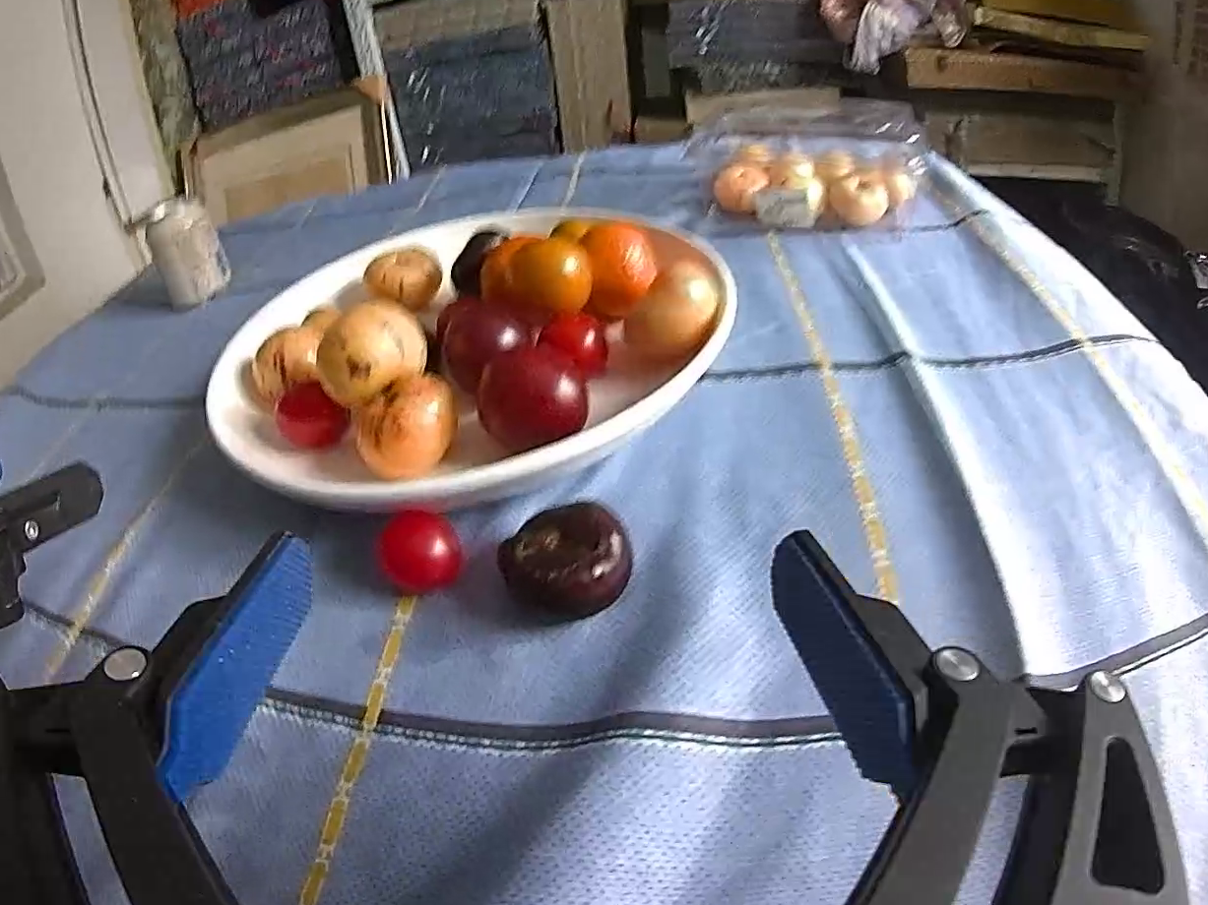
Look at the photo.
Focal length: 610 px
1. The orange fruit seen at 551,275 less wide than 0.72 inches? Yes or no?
No
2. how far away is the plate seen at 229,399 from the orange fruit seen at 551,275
6.4 inches
